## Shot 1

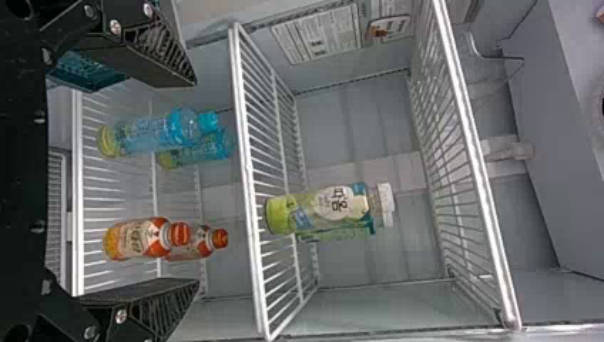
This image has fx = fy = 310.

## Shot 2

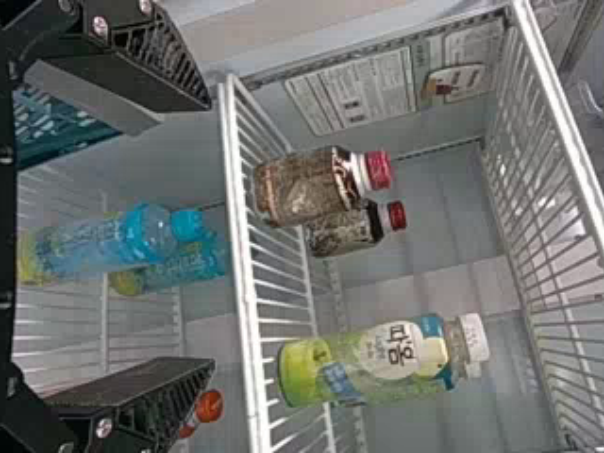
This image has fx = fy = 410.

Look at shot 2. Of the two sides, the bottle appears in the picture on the right.
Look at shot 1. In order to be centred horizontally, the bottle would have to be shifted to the right.
